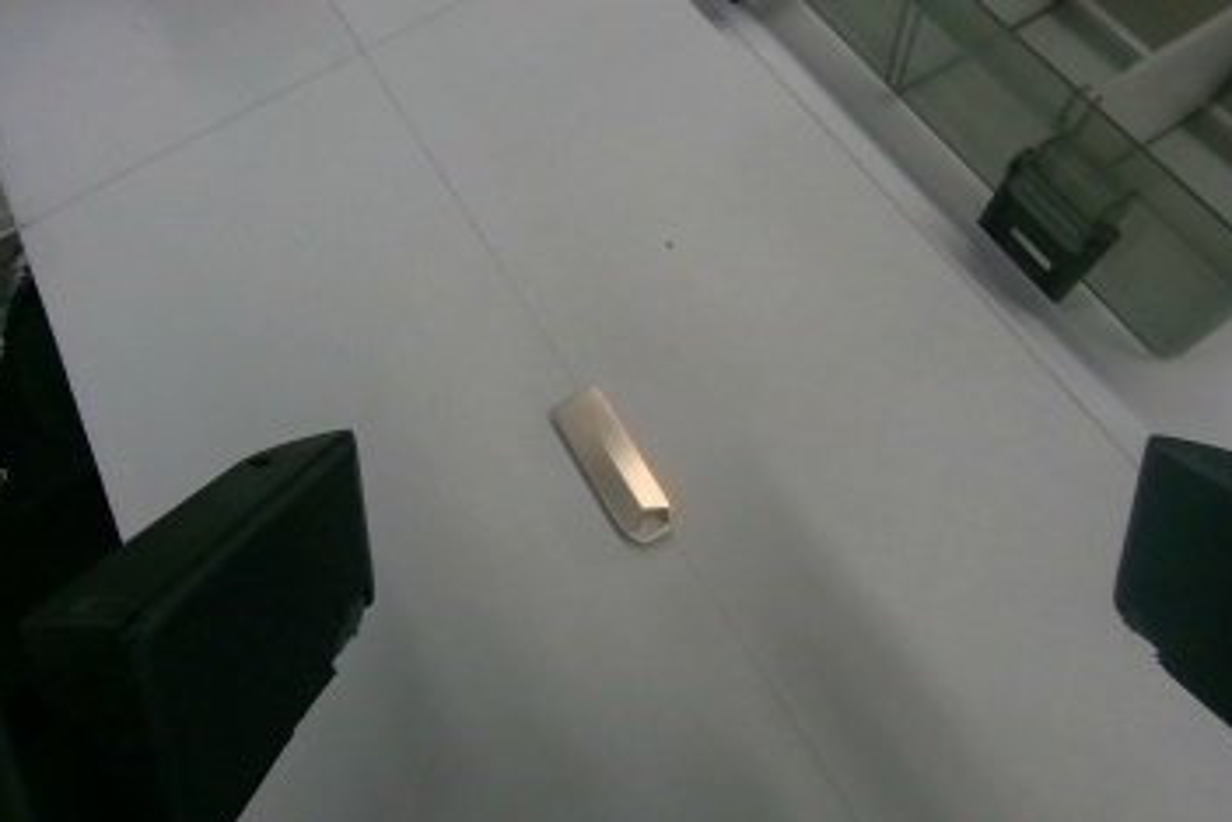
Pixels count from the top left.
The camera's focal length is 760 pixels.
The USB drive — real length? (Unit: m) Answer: 0.039
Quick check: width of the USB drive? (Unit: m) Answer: 0.013
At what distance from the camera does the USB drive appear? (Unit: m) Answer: 0.172
